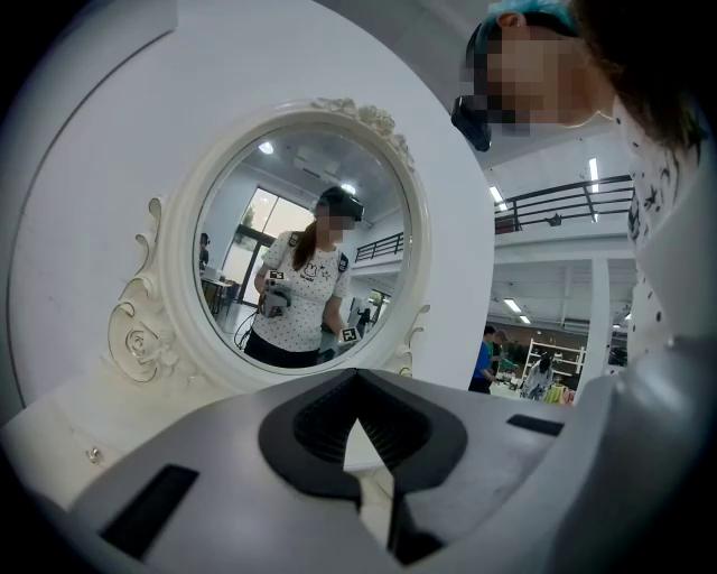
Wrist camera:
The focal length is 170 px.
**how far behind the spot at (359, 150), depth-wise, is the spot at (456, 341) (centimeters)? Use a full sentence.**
From the viewpoint, the spot at (456, 341) is farther than the spot at (359, 150) by approximately 21.5 centimetres.

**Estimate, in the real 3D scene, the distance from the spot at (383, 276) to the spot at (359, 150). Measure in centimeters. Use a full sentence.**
In the real scene, the spot at (383, 276) and the spot at (359, 150) are separated by 32.1 centimetres, point to point.

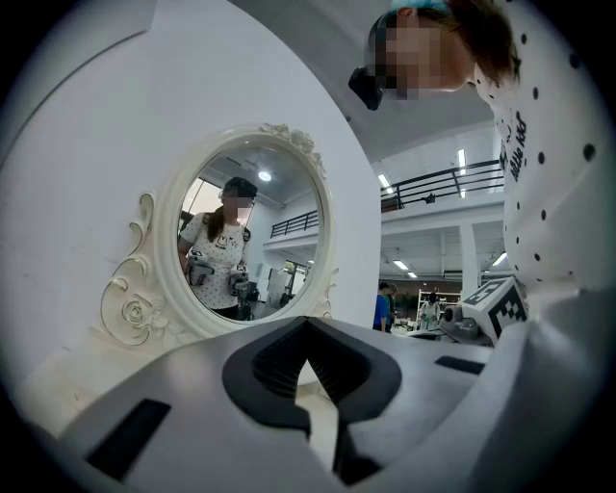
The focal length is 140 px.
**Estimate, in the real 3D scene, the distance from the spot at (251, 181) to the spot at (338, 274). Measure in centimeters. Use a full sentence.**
In the real scene, the spot at (251, 181) and the spot at (338, 274) are separated by 46.5 centimetres, point to point.

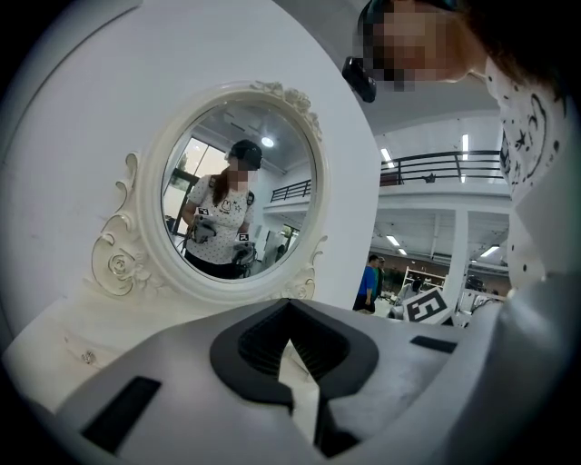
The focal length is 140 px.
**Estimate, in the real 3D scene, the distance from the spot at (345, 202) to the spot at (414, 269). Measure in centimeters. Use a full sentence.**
In the real scene, the spot at (345, 202) and the spot at (414, 269) are separated by 804.3 centimetres, point to point.

